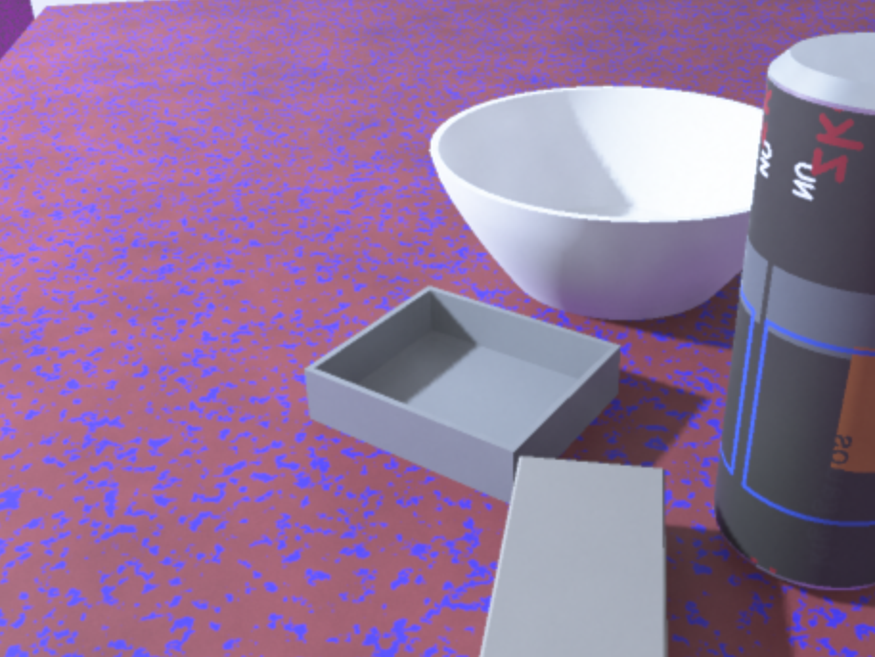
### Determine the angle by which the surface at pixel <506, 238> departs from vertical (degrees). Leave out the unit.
28

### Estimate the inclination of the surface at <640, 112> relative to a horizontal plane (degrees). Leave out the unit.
67

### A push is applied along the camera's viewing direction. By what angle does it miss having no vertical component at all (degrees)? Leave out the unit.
31

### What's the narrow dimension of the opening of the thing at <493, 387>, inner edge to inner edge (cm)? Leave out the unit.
6.3

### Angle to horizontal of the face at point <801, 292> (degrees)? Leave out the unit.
90

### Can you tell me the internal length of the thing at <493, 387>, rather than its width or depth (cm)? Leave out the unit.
7.5

